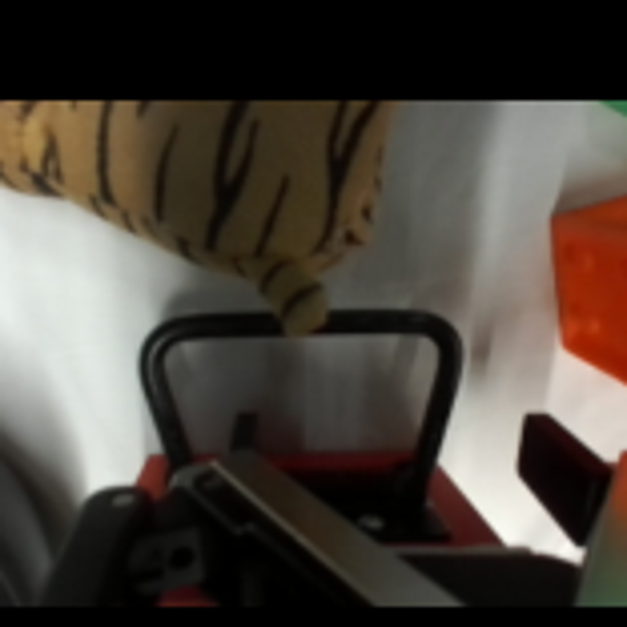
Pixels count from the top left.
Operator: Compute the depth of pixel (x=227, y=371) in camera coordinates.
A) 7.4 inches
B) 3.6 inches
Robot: A
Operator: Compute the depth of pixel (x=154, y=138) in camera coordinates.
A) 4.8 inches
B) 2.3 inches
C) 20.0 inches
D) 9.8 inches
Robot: A
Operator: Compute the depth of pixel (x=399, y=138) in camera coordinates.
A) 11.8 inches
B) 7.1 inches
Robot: B
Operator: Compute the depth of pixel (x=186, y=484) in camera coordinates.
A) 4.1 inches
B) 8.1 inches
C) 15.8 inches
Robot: A
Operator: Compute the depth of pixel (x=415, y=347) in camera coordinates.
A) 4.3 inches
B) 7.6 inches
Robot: B
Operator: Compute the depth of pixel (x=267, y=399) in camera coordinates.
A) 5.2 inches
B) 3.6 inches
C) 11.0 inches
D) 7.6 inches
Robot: D
